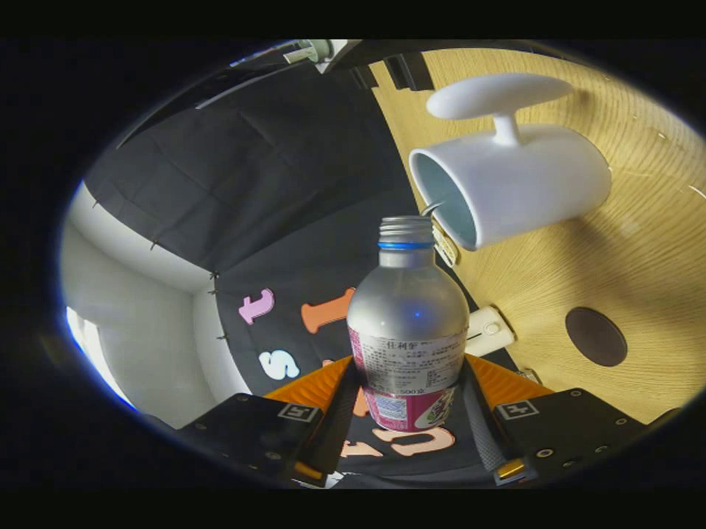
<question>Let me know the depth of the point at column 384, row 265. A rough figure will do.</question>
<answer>The depth is 109 millimetres.</answer>
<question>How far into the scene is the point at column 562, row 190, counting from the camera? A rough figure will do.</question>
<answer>75 millimetres from the camera.</answer>
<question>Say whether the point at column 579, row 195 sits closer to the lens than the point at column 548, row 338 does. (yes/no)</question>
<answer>yes</answer>
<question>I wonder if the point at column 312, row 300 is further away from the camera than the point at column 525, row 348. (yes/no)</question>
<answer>yes</answer>
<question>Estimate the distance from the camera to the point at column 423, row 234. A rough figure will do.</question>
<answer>Its depth is about 100 millimetres.</answer>
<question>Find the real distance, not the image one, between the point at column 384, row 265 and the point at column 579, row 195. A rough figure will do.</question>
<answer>That's roughly 110 millimetres.</answer>
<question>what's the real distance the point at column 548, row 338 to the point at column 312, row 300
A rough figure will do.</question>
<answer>938 millimetres</answer>
